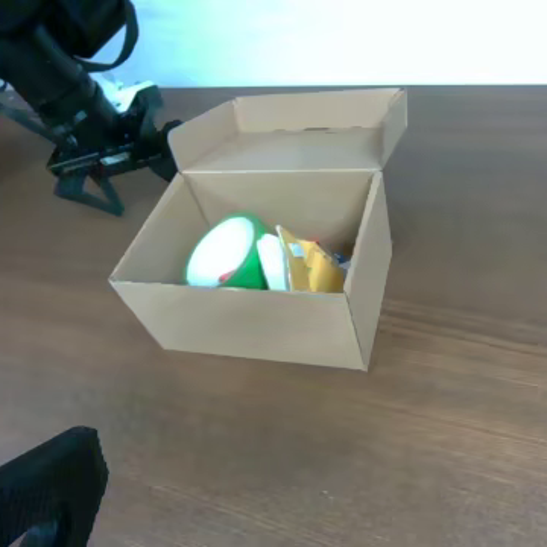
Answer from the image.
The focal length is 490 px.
To be level with the green roll, the gripper must still advance 302 millimetres.
The TCP must translate sideways to align with the green roll, by 97 millimetres to the left.
